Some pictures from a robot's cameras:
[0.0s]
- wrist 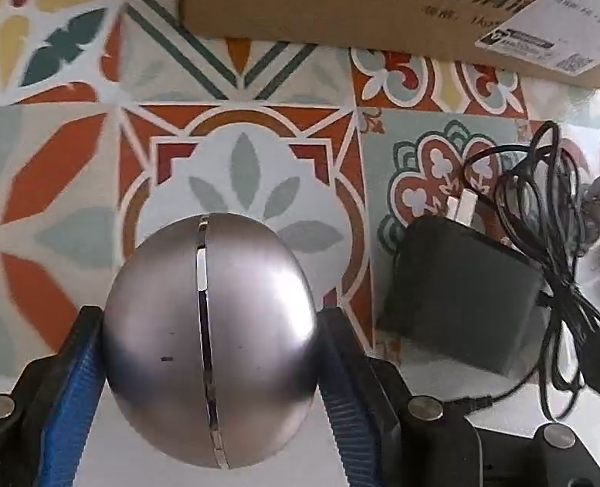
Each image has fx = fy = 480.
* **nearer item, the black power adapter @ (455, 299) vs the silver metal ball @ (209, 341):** silver metal ball
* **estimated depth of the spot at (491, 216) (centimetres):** 18.8
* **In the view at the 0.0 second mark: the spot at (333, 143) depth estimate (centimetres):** 17.3
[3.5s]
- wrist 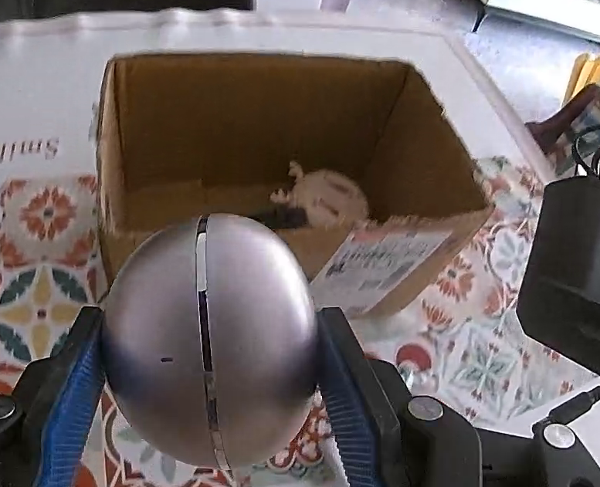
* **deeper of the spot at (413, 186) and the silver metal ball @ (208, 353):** spot at (413, 186)
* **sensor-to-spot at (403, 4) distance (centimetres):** 224.2
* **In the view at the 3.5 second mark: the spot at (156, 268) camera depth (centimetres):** 10.0
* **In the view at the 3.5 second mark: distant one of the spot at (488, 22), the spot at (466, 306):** spot at (488, 22)
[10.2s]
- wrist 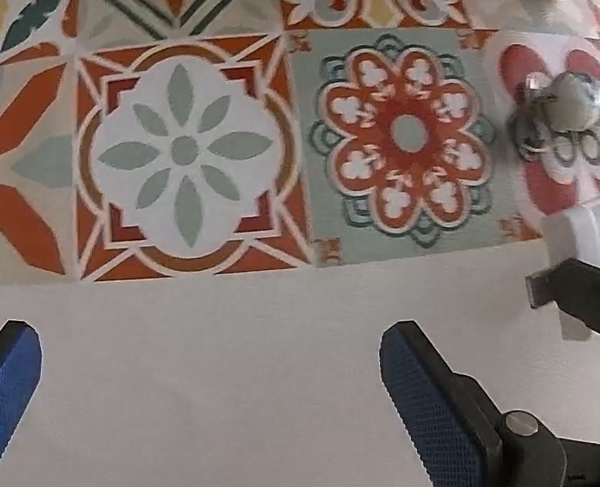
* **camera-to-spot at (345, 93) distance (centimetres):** 18.5
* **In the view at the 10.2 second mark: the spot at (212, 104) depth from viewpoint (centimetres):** 17.8
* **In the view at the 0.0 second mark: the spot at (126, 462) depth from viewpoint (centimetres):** 14.2
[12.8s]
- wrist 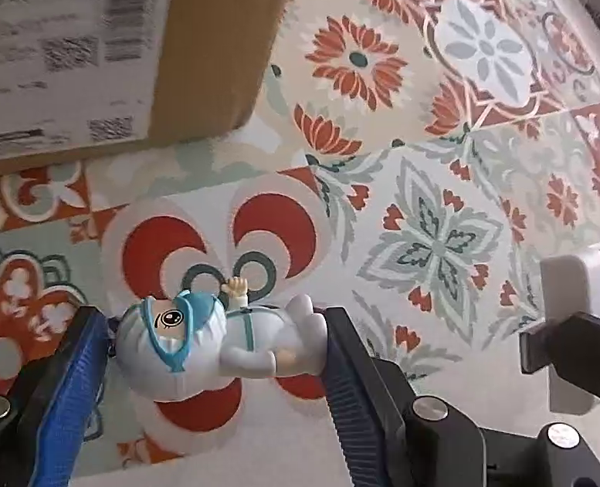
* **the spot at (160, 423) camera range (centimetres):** 15.6
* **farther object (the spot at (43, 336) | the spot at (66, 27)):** spot at (43, 336)
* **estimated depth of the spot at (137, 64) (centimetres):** 12.3
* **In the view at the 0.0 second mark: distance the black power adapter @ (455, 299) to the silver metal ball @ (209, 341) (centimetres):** 8.7
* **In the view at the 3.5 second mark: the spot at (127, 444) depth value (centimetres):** 29.7
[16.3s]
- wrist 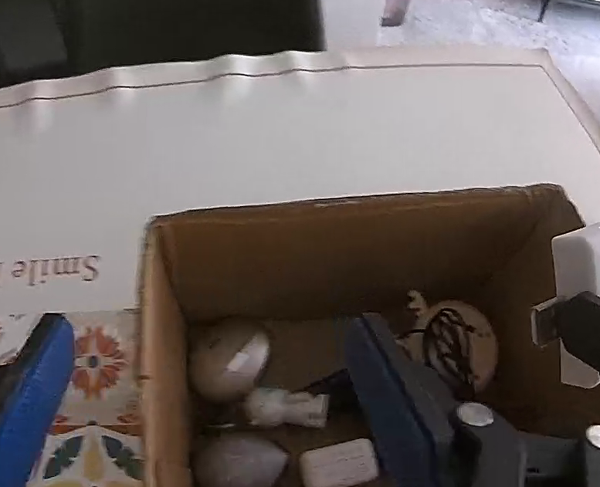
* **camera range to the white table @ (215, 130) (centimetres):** 44.5
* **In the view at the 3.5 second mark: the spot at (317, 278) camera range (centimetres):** 29.5
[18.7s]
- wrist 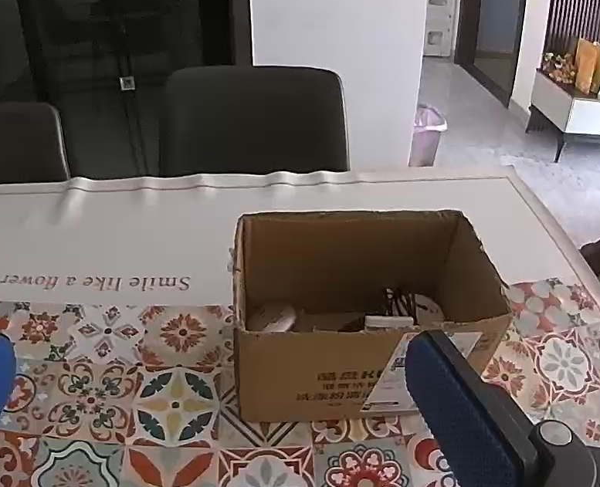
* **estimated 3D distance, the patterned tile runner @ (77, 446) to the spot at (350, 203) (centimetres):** 51.8
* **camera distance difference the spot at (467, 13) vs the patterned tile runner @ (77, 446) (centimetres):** 286.8
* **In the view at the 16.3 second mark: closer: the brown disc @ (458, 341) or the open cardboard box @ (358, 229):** open cardboard box
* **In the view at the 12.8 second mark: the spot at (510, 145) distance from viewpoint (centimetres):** 23.0
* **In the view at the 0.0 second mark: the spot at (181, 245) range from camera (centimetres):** 10.2
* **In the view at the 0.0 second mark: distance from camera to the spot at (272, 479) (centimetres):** 15.4
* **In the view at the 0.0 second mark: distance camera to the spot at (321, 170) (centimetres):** 17.1
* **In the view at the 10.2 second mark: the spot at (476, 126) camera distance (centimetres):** 19.1
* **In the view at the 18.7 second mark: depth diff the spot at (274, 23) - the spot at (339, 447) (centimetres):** 95.9
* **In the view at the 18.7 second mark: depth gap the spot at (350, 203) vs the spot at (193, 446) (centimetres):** 31.7
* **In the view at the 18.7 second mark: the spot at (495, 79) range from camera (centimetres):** 318.6
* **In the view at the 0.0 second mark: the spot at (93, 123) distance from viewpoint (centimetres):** 15.1
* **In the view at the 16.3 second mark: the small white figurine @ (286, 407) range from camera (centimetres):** 28.8
